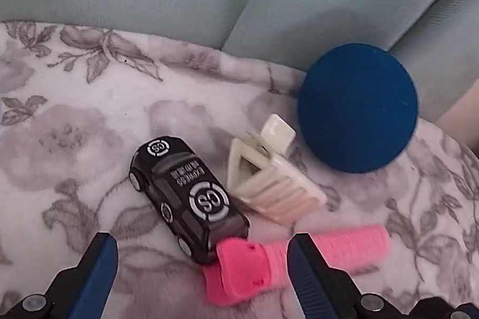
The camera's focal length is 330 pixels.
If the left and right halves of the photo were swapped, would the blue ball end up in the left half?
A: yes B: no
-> A
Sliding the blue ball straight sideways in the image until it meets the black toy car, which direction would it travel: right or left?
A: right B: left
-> B
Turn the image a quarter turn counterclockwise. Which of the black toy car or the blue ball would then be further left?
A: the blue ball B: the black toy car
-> A
